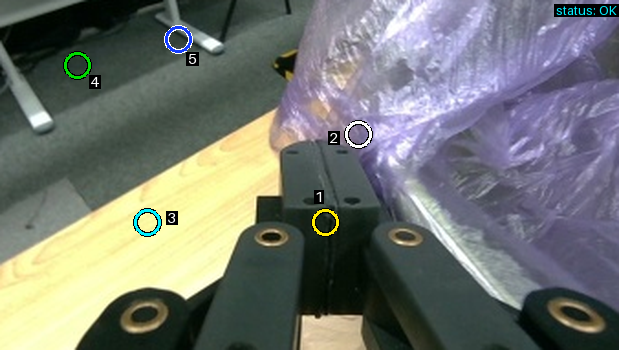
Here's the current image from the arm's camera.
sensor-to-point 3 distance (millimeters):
317
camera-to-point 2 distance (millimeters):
122
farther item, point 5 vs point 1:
point 5
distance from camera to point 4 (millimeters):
1636
